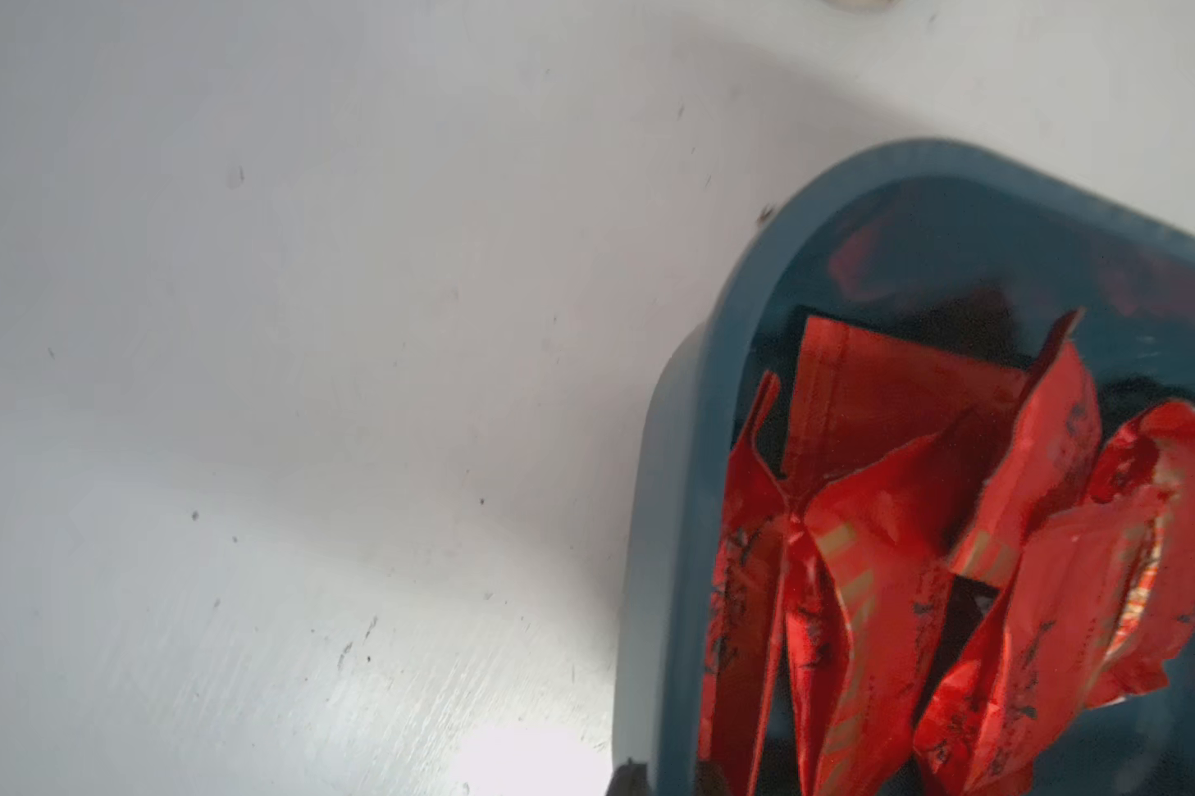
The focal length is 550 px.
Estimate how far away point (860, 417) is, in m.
0.16
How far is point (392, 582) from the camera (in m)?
0.18
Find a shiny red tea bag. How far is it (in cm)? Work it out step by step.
Pixel: (1175, 448)
Edges: (1136, 694), (1179, 401)
Size in the image = √((1179 - 1136)² + (694 - 401)²) = 296 px
Actual size ≈ 9.2 cm
Depth = focal length · actual size / size in the image = 550 · 9.2 / 296 = 17.1 cm
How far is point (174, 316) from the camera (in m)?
0.17
